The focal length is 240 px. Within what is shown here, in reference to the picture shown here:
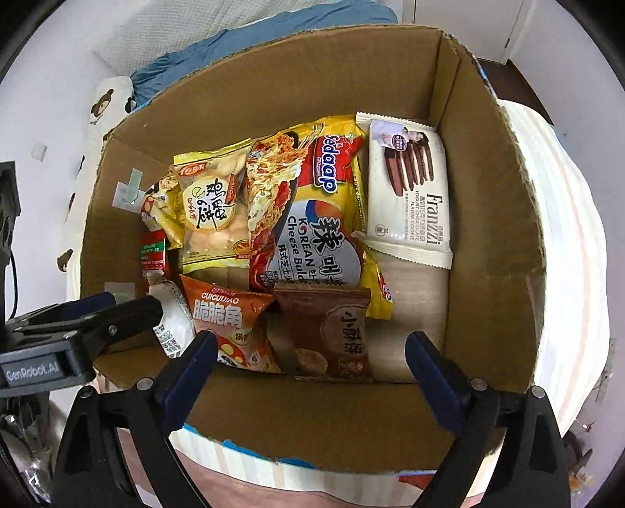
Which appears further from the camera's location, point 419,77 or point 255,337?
point 255,337

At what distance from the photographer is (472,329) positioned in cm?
12.0

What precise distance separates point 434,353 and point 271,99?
19.3cm

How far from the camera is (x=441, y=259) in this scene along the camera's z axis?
13.7cm

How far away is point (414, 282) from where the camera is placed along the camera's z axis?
16.2 centimetres

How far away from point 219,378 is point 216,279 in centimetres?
9.2

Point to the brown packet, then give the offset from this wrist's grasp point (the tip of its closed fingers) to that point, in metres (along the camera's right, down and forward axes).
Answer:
(332, 332), offset (0.013, 0.010, 0.036)

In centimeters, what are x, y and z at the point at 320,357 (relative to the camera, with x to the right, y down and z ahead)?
(0.7, 7.0, 17.6)

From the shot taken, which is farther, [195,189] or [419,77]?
[195,189]

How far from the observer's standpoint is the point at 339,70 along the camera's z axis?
4.81 inches

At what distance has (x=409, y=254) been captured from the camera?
141 millimetres

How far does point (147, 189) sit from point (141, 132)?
0.250 feet

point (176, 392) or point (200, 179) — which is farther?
point (200, 179)

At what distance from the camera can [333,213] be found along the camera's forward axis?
161mm

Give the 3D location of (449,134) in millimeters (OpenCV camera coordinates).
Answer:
(96, -92, 130)

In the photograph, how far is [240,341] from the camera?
0.568 ft

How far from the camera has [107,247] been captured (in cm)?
18.3

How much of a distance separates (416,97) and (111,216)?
0.302 m
